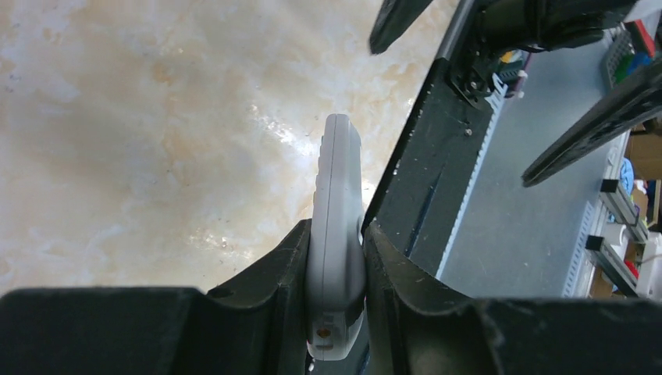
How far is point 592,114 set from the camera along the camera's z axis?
0.111 m

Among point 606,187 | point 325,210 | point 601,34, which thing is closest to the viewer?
point 325,210

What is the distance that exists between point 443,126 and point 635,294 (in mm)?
719

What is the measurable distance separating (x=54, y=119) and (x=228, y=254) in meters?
0.137

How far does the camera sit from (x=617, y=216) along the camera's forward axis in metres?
0.699

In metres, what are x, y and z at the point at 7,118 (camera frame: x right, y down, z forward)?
(-0.179, -0.038, 0.182)

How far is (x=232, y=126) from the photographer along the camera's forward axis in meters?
0.252

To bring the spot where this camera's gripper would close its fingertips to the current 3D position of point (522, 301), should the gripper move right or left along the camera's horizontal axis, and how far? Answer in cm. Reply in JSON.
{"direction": "right", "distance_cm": 1.9}

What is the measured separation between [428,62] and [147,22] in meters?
0.276

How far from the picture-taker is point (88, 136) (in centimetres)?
20.3

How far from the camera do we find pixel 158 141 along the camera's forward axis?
22.5cm

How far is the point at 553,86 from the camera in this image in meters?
0.536

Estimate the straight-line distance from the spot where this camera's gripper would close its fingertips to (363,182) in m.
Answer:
0.183

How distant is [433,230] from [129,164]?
0.304 m

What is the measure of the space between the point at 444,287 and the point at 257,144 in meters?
0.213

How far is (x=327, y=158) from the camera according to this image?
0.158 m

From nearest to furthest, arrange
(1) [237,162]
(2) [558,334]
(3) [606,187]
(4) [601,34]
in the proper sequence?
(2) [558,334] < (1) [237,162] < (4) [601,34] < (3) [606,187]

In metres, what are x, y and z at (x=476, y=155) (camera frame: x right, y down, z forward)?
(0.176, -0.040, 0.424)

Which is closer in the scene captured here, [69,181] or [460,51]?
[69,181]

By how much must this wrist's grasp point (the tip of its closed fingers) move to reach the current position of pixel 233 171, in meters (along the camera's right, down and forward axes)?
(-0.078, -0.031, 0.106)

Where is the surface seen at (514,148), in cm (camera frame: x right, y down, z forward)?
(25.3, -5.6, 47.8)

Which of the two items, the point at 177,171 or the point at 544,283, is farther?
the point at 544,283

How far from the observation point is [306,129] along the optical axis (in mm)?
290

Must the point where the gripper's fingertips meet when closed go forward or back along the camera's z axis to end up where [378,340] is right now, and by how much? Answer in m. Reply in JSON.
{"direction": "back", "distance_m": 0.064}

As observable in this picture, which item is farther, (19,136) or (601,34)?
(601,34)

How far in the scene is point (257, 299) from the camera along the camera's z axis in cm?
6.8

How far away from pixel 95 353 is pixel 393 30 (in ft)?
0.470
